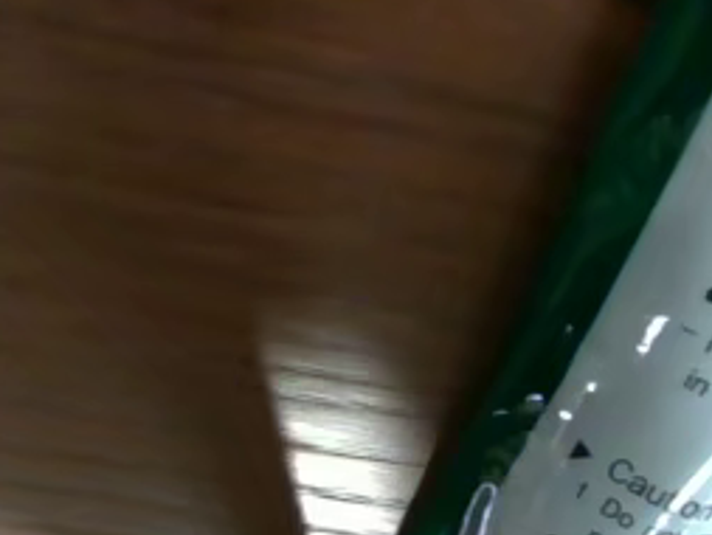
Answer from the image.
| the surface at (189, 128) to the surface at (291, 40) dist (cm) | 1 |
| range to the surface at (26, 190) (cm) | 7 |
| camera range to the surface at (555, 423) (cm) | 8 |
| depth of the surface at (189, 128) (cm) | 7 |
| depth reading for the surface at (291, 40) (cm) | 7 |
